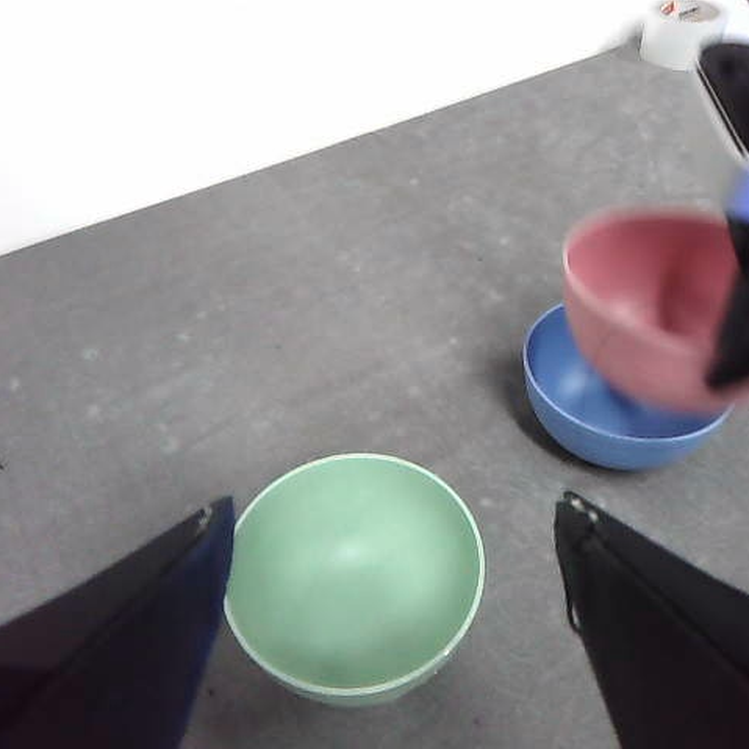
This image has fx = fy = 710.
> Is the green bowl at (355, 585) less than 50cm from the gripper's fingertips?
yes
